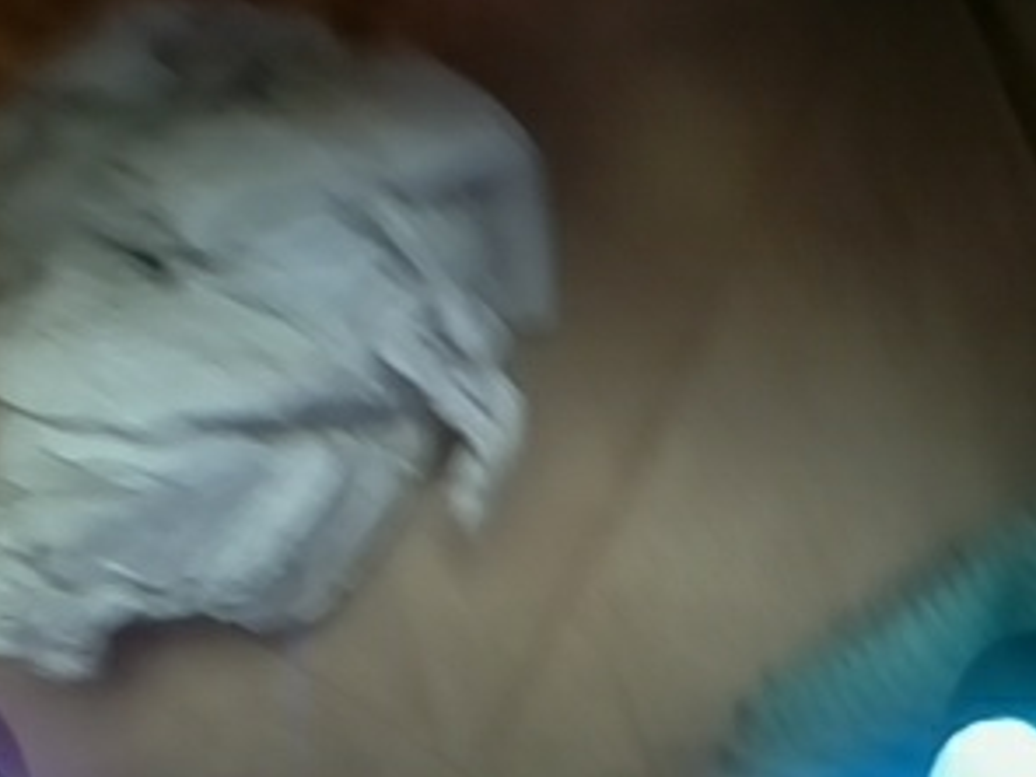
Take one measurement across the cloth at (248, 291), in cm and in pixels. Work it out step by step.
Actual span ≈ 5.6 cm
Endpoints: (227, 618), (267, 10)
Span in the image = √((267 − 227)² + (618 − 10)²) = 609 px
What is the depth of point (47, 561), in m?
0.097
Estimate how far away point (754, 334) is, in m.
0.119
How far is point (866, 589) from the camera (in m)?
0.113
